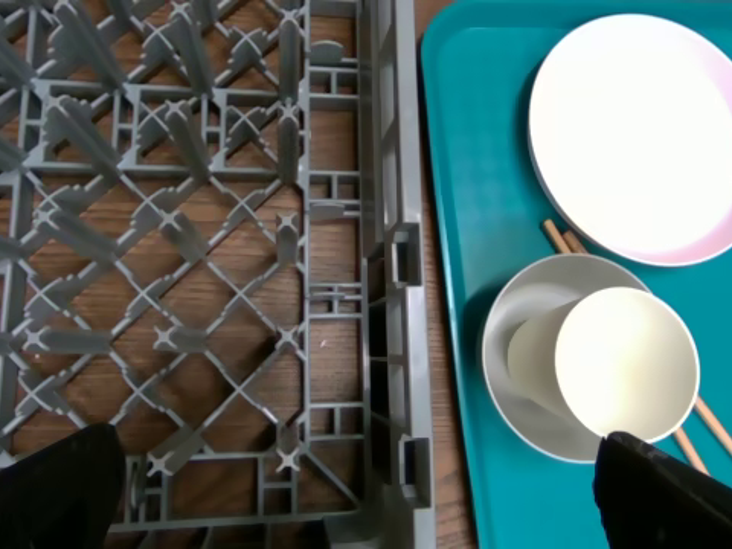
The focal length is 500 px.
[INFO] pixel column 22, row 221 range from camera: 0.283m.
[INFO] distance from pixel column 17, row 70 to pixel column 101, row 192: 0.079m.
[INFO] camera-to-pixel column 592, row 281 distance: 0.315m.
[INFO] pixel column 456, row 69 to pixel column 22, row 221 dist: 0.298m.
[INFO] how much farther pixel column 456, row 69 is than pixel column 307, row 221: 0.047m.
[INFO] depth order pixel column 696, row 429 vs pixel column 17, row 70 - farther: Pixel column 696, row 429.
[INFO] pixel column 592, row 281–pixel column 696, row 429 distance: 0.134m.
